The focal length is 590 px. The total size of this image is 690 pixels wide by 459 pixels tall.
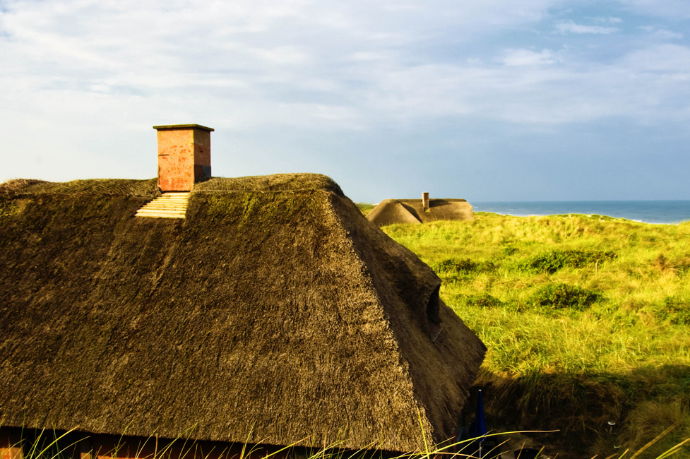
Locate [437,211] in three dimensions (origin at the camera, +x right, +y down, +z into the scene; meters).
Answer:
(6.29, -1.19, 39.21)

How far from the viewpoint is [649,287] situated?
16.0 m

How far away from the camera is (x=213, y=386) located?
19.2ft

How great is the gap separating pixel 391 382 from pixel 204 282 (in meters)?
2.54

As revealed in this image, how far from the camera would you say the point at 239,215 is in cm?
748

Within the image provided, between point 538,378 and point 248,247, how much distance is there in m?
6.40

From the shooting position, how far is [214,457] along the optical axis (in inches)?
234

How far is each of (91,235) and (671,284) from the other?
15.1m

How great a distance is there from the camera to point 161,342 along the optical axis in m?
6.30

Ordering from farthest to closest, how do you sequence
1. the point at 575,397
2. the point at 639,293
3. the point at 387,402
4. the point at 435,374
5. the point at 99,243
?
the point at 639,293
the point at 575,397
the point at 99,243
the point at 435,374
the point at 387,402

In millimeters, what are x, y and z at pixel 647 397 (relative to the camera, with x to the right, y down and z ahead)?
(5436, 3024, 10089)

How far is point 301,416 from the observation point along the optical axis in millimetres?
5435

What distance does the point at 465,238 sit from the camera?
83.0 ft

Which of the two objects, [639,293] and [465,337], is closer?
[465,337]

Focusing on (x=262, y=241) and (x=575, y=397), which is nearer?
(x=262, y=241)

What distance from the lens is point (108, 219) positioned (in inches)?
312

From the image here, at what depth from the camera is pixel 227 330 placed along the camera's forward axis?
6231 mm

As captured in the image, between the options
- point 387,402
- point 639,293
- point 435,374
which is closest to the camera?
point 387,402

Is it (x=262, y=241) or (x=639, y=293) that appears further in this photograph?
(x=639, y=293)

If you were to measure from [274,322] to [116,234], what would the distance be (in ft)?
9.03

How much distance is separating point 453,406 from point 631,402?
223 inches

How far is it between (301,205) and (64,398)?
3218mm

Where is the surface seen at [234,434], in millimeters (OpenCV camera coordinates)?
(-1000, 1884, 5497)
